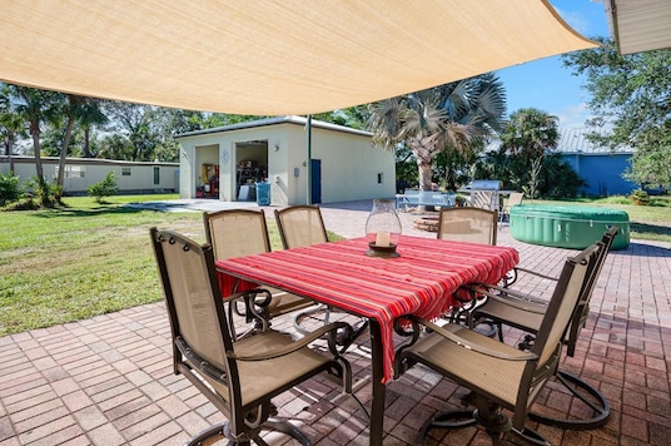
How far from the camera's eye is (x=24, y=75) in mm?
2671

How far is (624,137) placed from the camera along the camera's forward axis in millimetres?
10586

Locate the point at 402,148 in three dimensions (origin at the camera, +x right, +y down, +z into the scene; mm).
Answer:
(4354, -4853, 24414)

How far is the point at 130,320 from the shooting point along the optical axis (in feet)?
11.2

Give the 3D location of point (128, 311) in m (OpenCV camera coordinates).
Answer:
(-2.10, 0.89, 3.63)

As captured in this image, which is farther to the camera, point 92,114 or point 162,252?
point 92,114

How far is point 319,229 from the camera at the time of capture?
3.55m

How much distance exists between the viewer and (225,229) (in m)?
2.95

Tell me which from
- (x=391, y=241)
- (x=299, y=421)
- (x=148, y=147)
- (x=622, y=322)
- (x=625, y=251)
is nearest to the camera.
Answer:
(x=299, y=421)

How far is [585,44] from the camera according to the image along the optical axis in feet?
8.89

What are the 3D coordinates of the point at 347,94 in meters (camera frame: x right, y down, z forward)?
(0.12, -1.39, 4.03)

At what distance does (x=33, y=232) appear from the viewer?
26.6 ft

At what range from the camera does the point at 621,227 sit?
689cm

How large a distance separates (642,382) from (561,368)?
476 millimetres

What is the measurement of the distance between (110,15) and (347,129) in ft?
49.0

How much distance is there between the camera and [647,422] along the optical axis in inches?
81.4

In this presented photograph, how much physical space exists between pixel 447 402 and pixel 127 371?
7.00 feet

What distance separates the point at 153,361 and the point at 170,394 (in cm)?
51

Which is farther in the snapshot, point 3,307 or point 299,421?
point 3,307

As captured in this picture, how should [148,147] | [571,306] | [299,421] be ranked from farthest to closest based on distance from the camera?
[148,147] → [299,421] → [571,306]

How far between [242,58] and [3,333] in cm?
307

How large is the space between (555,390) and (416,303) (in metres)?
1.45
